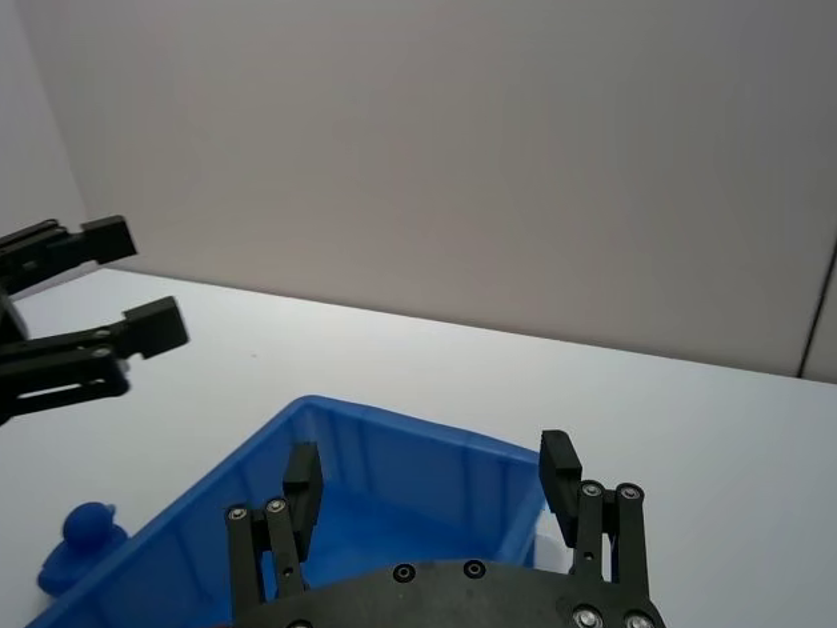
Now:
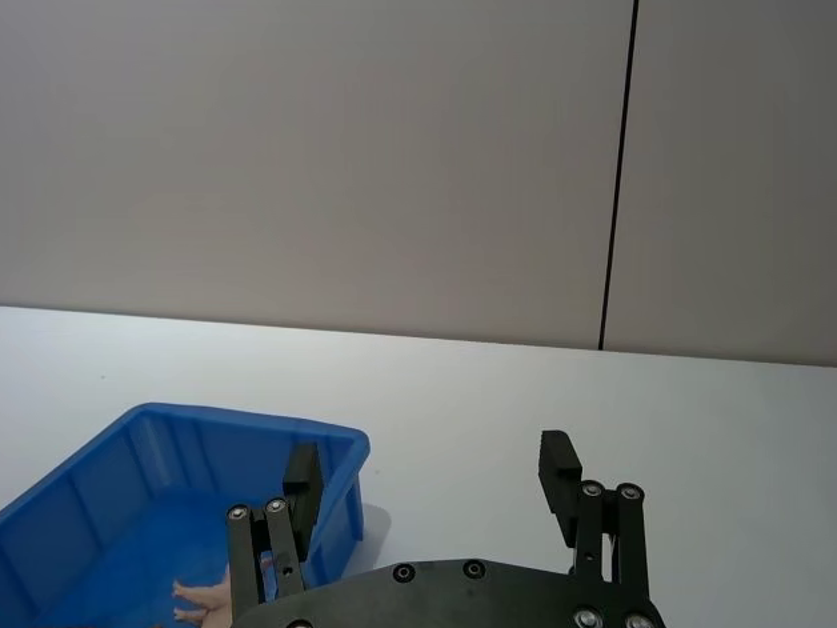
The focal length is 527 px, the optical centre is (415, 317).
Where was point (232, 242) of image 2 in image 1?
[383, 228]
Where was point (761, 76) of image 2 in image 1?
out of view
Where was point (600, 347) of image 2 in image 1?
[798, 374]
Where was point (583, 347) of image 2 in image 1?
[775, 372]
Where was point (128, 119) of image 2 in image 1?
[292, 101]
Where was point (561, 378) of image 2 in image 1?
[754, 406]
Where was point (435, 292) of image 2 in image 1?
[599, 295]
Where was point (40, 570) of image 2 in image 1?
[212, 557]
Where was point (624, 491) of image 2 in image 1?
on the gripper
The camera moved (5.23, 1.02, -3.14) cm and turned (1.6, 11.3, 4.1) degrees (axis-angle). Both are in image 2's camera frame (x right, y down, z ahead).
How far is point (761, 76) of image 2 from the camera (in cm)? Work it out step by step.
Same point in image 1: out of view, so can't triangulate
Depth by eye ≈ 40.1 cm
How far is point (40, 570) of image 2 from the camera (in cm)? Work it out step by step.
Same point in image 1: (212, 557)
Lens distortion: small
Corrected for the turn = (212, 557) rotated by (-1.6, -11.3, -4.1) degrees = (98, 620)
Disparity in x = 98 - 40 = 58 px
Pixels from centre = 98 - 415 = -317 px
Depth = (focal length × move right - pixels from centre × move ahead) / disparity = (527 × 5.23 - (-317) × (-3.14)) / 58 = (2756.21 - 995.38) / 58 = 1760.83 / 58 = 30.4 cm
